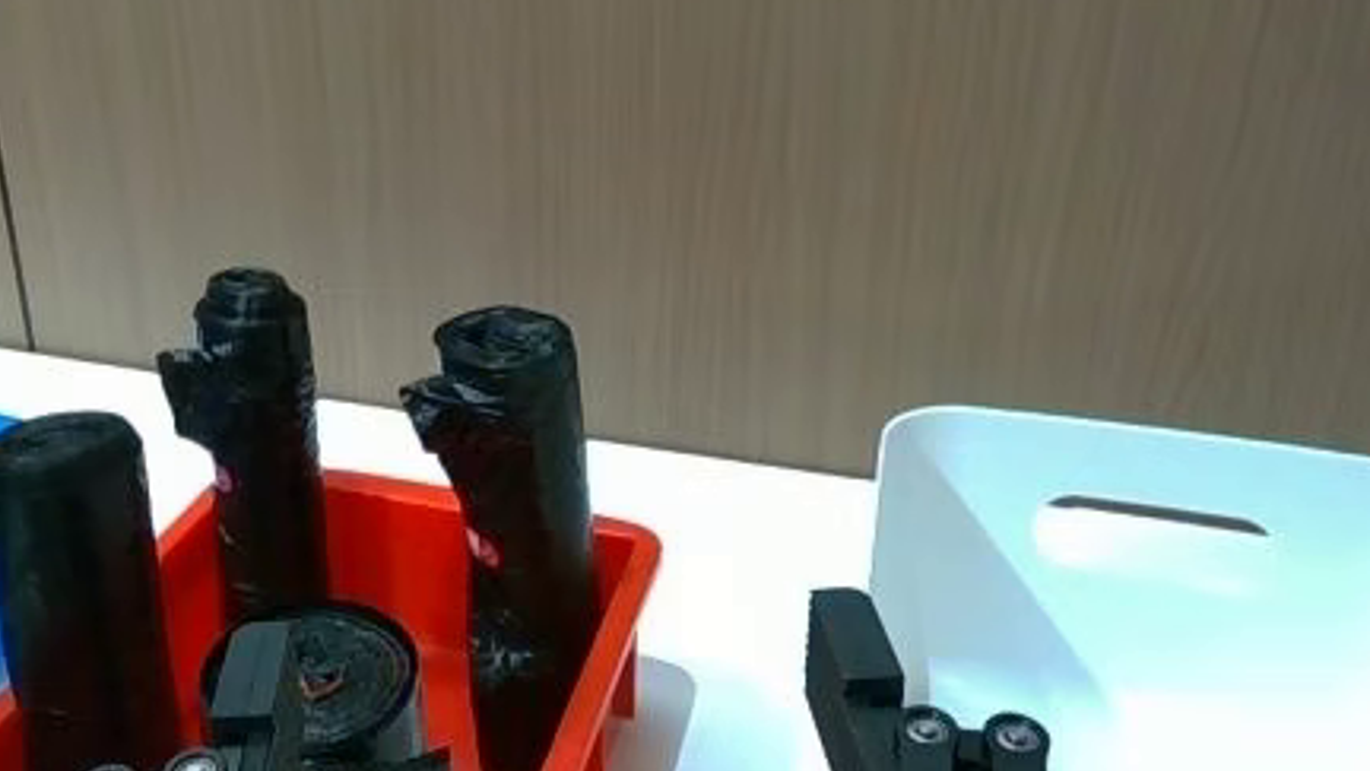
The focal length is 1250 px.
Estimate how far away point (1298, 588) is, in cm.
43.2
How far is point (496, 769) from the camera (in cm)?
43.3
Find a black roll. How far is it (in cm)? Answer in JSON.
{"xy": [61, 487], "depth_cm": 32.5}
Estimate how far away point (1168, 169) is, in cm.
53.5
